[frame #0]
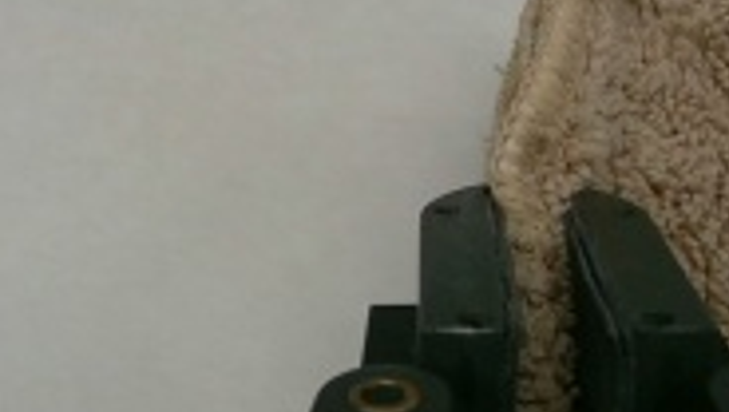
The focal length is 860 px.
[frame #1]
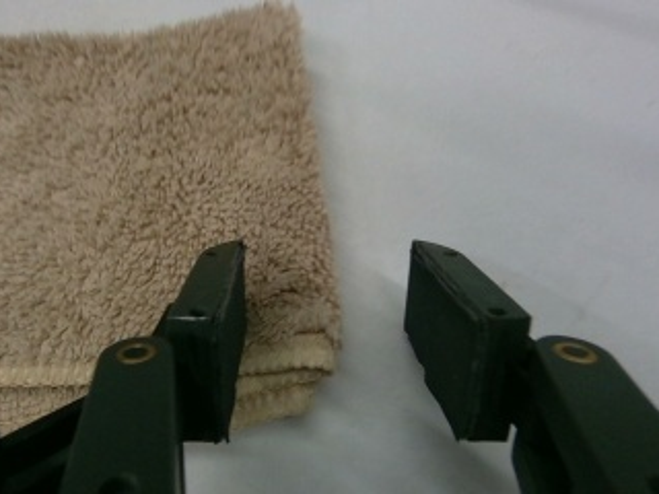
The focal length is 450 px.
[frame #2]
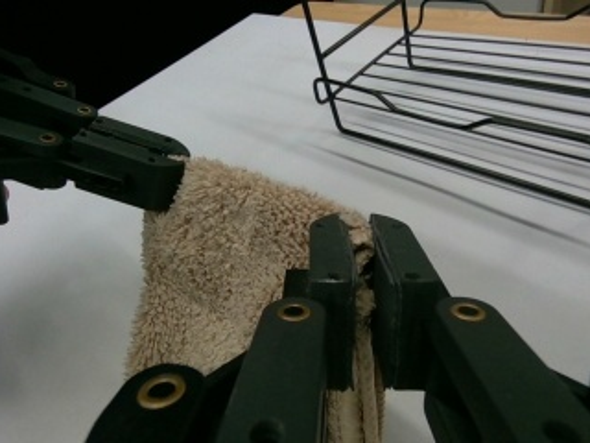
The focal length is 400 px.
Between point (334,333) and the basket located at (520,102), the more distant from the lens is the basket located at (520,102).
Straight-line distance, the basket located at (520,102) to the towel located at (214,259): 260 mm.
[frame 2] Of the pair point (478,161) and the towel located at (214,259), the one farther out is point (478,161).
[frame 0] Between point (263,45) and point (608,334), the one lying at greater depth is point (263,45).
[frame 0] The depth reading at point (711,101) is 133 mm.
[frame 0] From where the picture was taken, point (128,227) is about 168 mm away.
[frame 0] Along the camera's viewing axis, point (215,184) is 171 mm out.
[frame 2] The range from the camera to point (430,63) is 363 mm.
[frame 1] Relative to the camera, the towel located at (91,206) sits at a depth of 122 mm.
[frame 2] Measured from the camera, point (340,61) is 419 mm away.
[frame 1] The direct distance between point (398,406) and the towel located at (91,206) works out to 99 mm.
